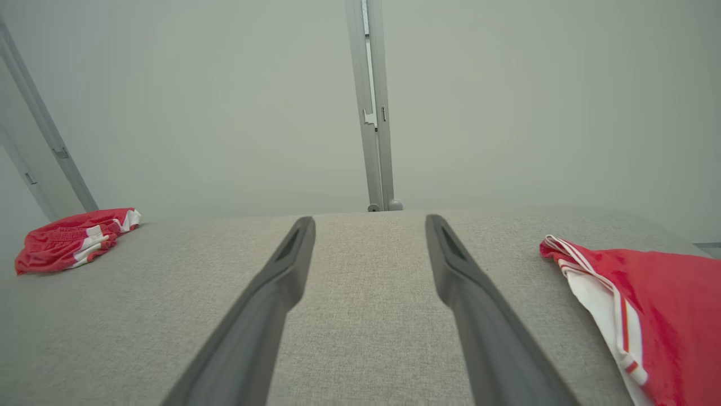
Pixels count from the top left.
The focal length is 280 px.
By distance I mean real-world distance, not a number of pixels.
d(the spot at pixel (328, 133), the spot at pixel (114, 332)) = 58.4 centimeters.
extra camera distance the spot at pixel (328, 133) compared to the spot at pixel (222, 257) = 34.5 centimeters.
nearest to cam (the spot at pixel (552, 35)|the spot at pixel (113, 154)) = The spot at pixel (552, 35).
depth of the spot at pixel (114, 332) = 29.1 centimeters.
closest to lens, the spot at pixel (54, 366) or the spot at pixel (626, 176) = The spot at pixel (54, 366).
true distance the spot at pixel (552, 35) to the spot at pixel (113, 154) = 123.8 centimeters.
